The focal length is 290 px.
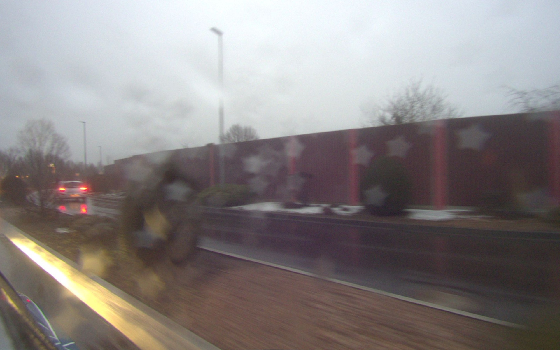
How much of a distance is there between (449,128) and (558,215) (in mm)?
3632

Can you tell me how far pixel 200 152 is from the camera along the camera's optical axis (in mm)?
17846

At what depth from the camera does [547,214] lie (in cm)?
741

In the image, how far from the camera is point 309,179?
1221 cm

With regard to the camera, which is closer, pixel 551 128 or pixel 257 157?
pixel 551 128

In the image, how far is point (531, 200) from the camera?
8.18 m

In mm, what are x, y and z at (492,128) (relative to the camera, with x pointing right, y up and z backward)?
(6675, 1361, -8971)

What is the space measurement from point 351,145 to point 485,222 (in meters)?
5.37

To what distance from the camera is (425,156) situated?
9.82 metres

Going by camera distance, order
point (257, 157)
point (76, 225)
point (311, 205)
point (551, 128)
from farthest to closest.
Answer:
point (257, 157) → point (311, 205) → point (551, 128) → point (76, 225)

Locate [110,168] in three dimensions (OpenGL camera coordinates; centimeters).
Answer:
(-1745, 55, -3085)

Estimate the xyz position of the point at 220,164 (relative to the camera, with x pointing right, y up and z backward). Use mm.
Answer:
(-3129, 531, -16624)

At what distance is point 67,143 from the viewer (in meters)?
10.3

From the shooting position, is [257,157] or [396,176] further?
[257,157]

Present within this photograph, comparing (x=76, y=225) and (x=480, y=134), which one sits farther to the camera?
(x=480, y=134)

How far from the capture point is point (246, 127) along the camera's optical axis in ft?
226

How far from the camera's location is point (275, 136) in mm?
13833

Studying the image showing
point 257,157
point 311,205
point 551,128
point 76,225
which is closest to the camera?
point 76,225

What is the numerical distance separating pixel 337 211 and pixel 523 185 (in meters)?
5.23

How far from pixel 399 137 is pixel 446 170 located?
1.84m

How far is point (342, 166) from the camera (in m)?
11.7

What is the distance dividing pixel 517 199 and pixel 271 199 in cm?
927

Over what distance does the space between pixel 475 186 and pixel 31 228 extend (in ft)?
43.3
